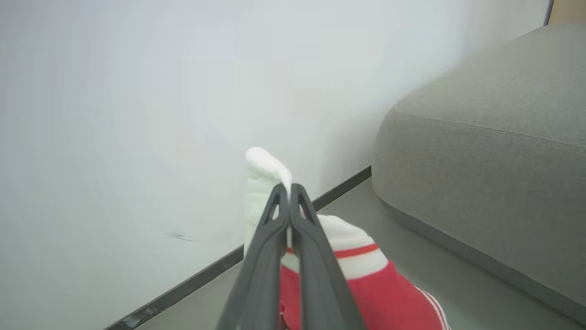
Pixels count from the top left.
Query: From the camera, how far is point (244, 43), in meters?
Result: approximately 0.470 m
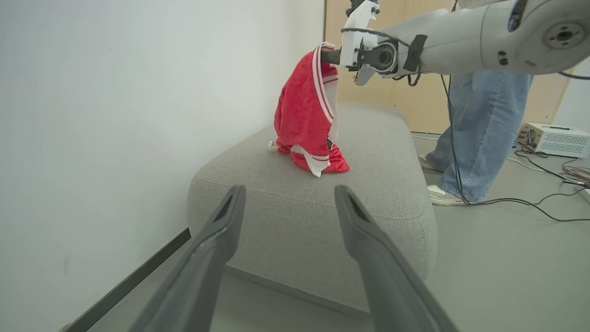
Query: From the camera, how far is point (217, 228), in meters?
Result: approximately 0.079 m
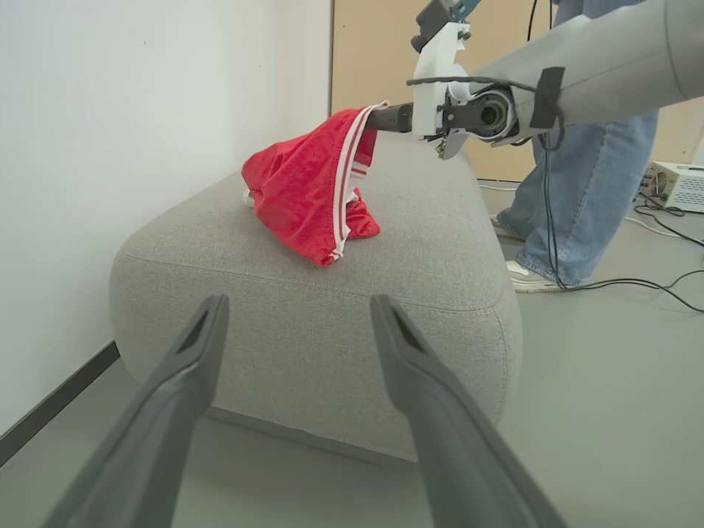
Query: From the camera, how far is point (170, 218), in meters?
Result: approximately 0.539 m
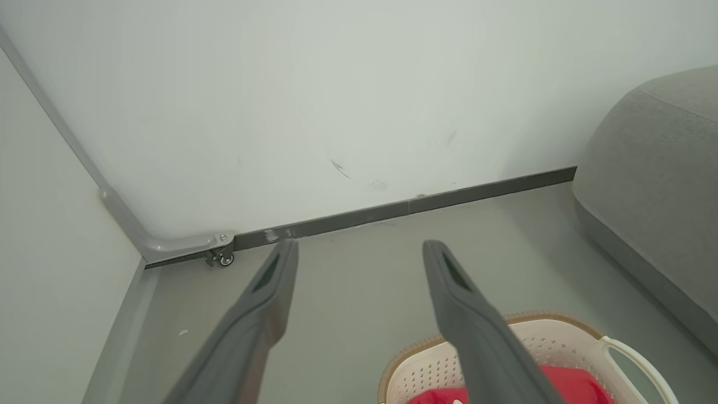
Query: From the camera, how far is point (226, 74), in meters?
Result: approximately 0.615 m
